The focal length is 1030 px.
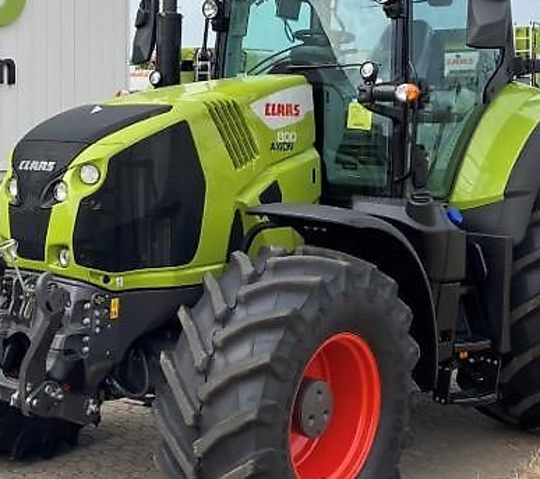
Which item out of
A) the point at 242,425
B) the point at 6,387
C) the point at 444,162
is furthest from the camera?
the point at 444,162

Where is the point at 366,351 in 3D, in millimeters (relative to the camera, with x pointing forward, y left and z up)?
(4059, -377, -436)

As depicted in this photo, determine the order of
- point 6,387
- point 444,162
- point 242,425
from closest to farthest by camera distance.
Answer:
point 242,425 < point 6,387 < point 444,162

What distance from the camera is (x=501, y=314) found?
496 centimetres

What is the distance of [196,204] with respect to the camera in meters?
4.34

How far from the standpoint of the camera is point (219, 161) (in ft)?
14.5

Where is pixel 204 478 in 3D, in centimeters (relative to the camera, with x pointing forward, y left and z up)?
(365, 23, -83)

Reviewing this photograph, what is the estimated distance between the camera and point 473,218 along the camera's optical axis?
5.03 m

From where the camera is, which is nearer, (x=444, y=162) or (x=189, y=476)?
(x=189, y=476)

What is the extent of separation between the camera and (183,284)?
171 inches

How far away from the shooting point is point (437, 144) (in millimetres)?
5060

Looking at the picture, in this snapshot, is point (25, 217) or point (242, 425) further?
point (25, 217)

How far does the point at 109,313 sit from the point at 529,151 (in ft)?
7.45

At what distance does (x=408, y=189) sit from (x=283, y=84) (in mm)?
766

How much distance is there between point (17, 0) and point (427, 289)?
28.9ft

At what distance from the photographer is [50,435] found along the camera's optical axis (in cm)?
520

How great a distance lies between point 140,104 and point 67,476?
183cm

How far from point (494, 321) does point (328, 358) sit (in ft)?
3.93

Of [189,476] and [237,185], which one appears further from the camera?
[237,185]

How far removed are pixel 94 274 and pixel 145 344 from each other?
0.40m

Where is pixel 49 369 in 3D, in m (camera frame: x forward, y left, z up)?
(4.00, 0.84, -0.49)

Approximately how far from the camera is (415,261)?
4.40m

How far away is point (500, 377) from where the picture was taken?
5.14 m
